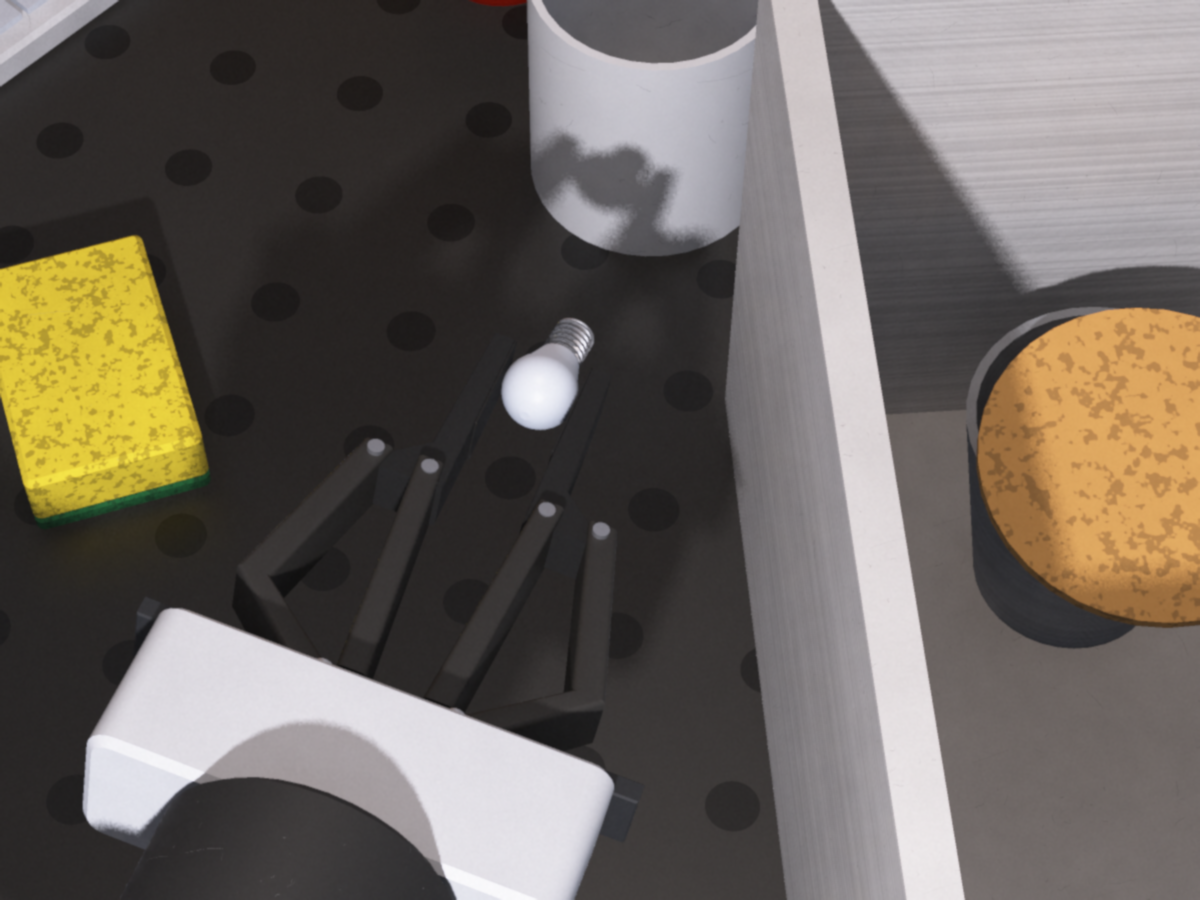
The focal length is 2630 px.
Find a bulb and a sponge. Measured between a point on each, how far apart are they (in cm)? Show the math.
Bulb: pixel (548, 377), depth ≈ 71.2 cm
Sponge: pixel (94, 385), depth ≈ 86.9 cm
Gap across the image ≈ 15.3 cm
Depth gap = 86.9 − 71.2 = 15.7 cm
Straight-line distance = √(gap across the image² + depth gap²) = √(15.3² + 15.7²) = 21.9 cm
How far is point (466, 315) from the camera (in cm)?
92.1
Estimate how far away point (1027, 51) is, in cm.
74.5
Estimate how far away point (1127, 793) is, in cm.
81.8
